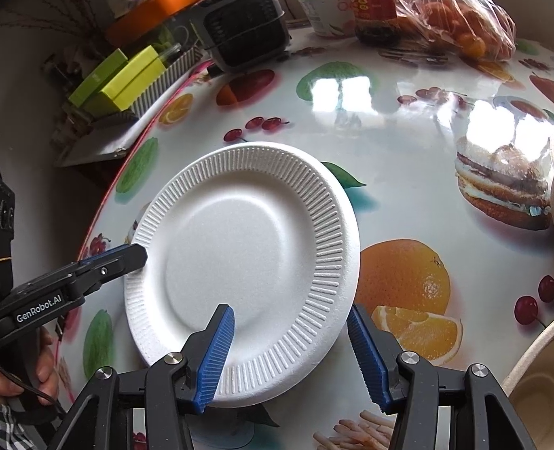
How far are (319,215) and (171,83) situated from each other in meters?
0.50

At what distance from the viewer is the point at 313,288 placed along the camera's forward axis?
12.0 centimetres

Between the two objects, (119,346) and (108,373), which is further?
(119,346)

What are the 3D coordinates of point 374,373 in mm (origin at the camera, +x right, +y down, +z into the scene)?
(33, 50, 69)

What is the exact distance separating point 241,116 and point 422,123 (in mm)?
183

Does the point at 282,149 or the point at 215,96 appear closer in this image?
the point at 282,149

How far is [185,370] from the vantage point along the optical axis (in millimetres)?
70

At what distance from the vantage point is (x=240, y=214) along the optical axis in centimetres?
16.5

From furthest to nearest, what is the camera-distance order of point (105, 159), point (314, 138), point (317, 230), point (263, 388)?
point (105, 159), point (314, 138), point (317, 230), point (263, 388)

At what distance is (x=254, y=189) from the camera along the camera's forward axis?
16.7 cm

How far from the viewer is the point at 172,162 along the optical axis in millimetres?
263

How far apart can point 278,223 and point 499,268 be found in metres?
0.14

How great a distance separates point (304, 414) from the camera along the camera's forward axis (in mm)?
109

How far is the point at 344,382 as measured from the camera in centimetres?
11.1

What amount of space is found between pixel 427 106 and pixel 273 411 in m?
0.27

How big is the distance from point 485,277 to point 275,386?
133mm

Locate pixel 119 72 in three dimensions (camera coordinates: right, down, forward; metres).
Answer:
(-0.322, -0.316, 0.360)

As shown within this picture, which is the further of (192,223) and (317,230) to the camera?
(192,223)

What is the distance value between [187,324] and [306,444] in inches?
4.18

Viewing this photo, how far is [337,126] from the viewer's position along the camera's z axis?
0.648 feet

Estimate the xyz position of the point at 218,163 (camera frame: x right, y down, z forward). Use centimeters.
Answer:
(-4.4, -4.7, 18.1)

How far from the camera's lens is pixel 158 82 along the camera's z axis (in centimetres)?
41.0

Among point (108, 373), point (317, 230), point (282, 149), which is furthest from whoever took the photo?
point (282, 149)
